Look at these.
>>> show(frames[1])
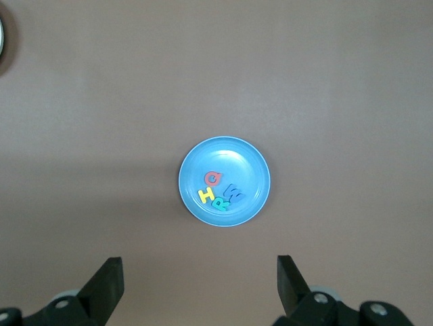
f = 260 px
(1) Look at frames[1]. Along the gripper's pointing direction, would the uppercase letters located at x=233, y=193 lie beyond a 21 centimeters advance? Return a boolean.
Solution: true
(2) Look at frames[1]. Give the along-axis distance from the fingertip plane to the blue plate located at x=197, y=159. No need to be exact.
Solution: ~42 centimeters
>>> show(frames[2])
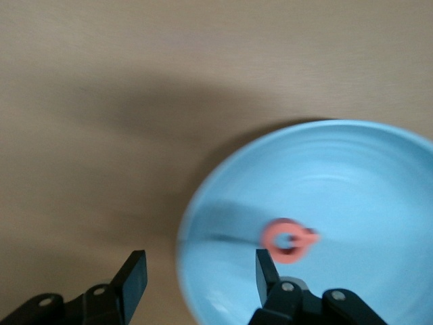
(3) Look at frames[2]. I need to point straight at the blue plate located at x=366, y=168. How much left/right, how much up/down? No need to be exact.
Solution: 11 centimeters right / 5 centimeters up
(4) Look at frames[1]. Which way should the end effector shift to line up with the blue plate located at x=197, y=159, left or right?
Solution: left
